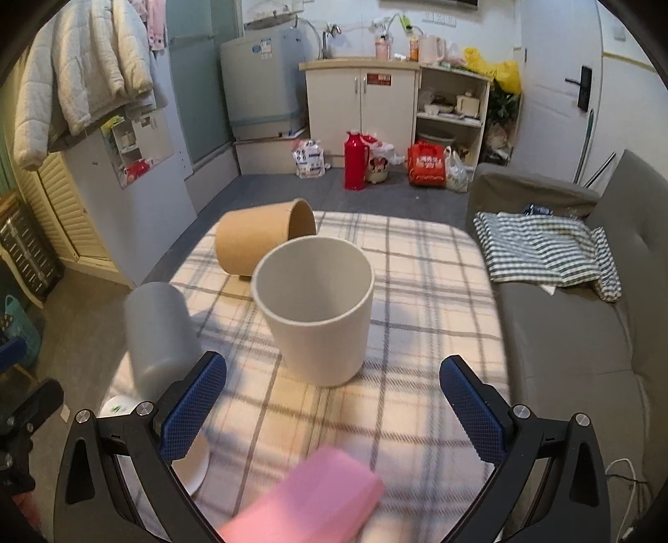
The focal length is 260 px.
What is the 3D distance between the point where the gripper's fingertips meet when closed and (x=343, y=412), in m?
0.088

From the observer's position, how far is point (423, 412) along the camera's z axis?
0.179 m

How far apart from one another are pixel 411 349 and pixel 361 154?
1356mm

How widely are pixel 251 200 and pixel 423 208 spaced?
1.027 metres

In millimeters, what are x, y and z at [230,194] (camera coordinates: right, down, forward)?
(-707, -587, 1584)

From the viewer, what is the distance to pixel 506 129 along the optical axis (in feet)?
4.470

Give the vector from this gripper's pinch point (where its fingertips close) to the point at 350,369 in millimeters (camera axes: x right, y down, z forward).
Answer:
(11, 29, 53)

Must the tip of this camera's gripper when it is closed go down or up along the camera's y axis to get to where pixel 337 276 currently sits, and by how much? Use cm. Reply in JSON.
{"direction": "up", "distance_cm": 3.9}

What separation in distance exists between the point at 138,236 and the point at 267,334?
3.856 ft

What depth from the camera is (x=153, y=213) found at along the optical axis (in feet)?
3.407

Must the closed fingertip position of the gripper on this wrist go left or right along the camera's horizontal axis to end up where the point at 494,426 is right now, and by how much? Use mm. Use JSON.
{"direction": "right", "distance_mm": 48}

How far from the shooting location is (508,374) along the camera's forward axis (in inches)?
16.58

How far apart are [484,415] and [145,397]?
22.0 cm

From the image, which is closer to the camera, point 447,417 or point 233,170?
point 447,417

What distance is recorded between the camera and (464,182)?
1.412 metres

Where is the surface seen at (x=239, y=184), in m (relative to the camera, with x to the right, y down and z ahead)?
(-0.681, -0.685, 1.674)

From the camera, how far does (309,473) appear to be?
120mm

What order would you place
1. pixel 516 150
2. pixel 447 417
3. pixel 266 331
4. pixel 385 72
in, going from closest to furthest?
1. pixel 447 417
2. pixel 266 331
3. pixel 385 72
4. pixel 516 150

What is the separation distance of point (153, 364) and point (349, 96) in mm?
1728

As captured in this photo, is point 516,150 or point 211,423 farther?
point 516,150

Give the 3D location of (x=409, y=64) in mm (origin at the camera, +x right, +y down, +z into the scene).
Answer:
(452, -1291, 1092)

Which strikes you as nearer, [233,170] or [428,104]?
[428,104]

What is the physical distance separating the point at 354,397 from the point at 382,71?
5.577 feet

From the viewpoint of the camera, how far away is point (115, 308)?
35.93 inches

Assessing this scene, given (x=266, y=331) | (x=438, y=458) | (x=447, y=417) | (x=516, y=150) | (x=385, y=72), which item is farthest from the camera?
(x=516, y=150)

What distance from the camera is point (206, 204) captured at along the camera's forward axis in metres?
1.499

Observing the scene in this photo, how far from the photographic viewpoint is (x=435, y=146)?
1.392 metres
